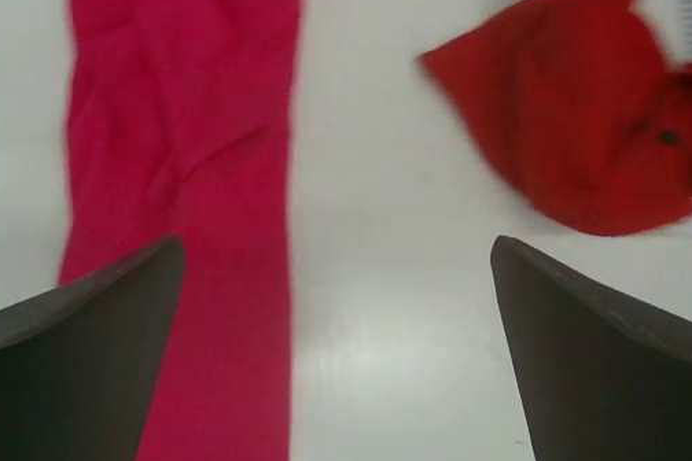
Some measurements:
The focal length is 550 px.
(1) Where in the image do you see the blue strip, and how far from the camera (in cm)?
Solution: no blue strip visible
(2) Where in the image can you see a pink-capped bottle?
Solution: not visible
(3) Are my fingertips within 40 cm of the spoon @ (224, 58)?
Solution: not in this picture
